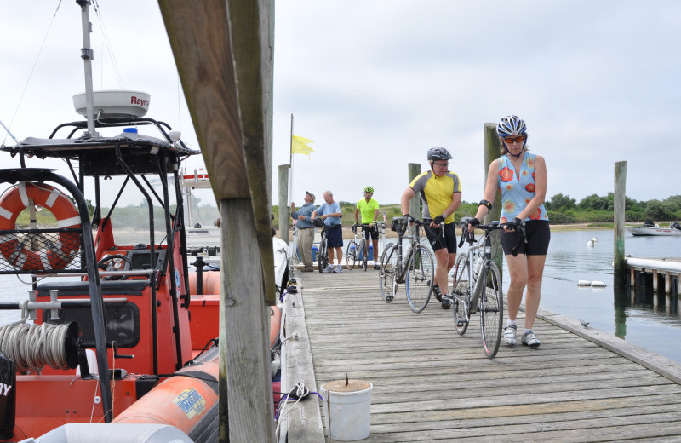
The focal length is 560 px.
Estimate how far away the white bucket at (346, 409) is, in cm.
285.7
